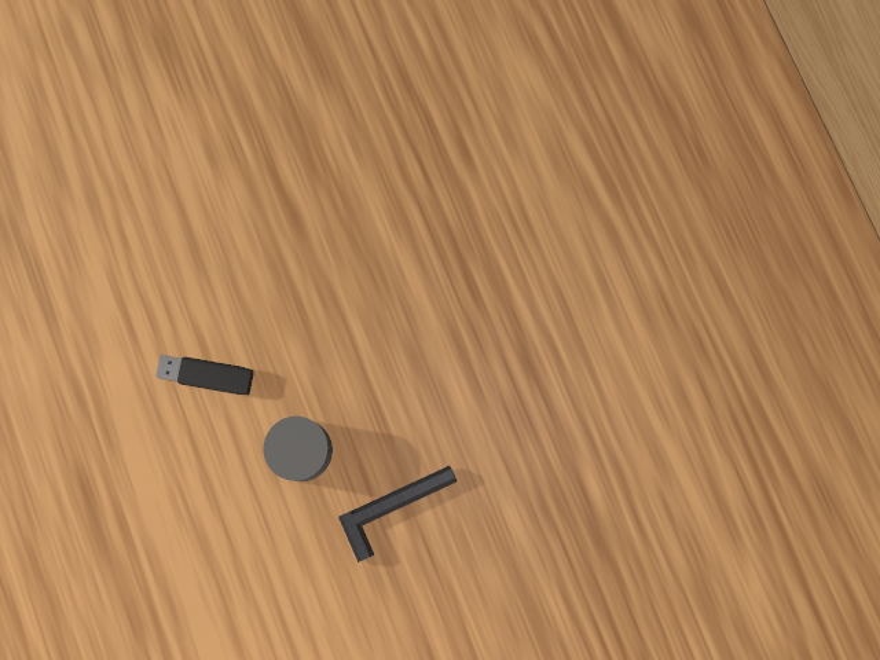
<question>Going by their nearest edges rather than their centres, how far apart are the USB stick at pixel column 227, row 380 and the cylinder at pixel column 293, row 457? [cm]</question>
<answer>Around 2.4 cm.</answer>
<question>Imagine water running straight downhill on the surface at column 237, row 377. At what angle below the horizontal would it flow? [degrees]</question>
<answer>Around 2°.</answer>
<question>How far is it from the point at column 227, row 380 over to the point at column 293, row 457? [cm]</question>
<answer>Around 5.6 cm.</answer>
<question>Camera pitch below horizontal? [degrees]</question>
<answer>Around 81°.</answer>
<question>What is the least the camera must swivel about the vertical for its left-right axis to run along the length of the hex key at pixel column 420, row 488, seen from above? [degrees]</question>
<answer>Around 25°.</answer>
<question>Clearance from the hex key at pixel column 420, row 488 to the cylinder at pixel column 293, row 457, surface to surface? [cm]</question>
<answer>Around 2.3 cm.</answer>
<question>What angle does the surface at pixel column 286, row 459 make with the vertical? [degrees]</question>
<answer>Around 90°.</answer>
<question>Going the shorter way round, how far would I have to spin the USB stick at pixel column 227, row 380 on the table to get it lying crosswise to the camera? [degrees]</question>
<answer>Around 10°.</answer>
